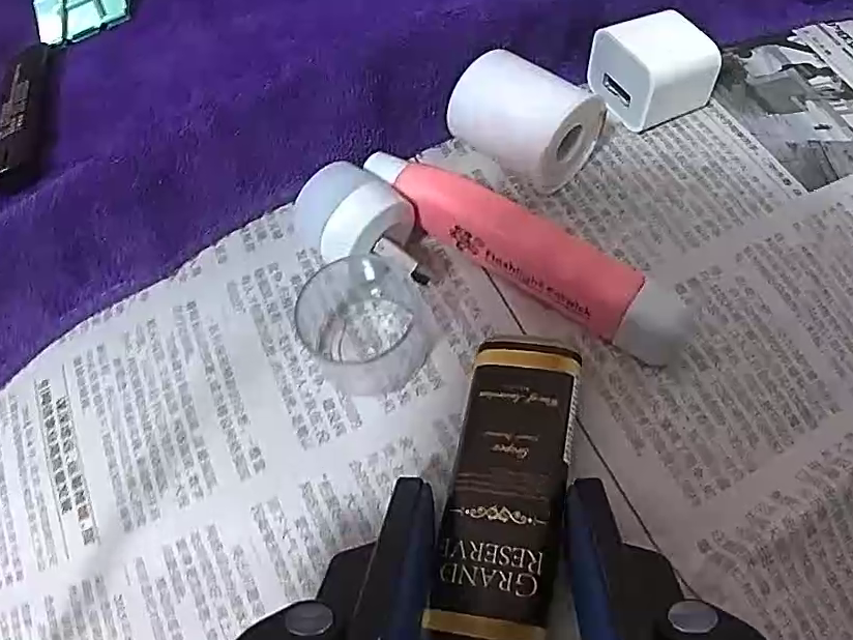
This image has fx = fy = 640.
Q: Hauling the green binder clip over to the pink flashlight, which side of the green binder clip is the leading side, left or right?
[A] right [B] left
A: [A]
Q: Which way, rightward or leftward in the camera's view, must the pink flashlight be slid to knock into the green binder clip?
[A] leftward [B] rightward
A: [A]
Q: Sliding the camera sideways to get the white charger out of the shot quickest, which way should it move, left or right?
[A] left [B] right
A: [A]
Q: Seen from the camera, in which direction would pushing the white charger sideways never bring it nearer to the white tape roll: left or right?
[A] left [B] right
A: [B]
